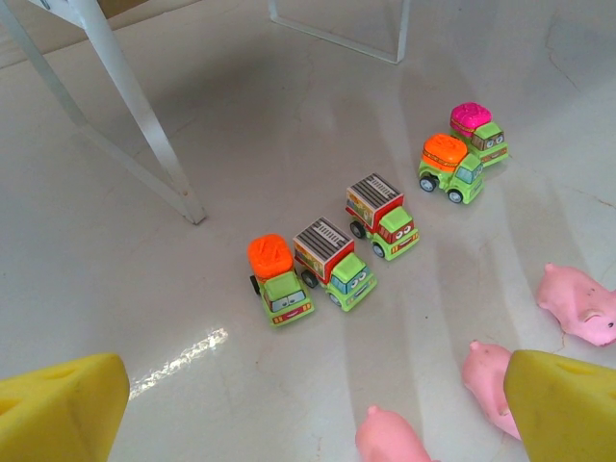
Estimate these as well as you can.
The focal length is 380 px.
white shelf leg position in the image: (x=144, y=125)
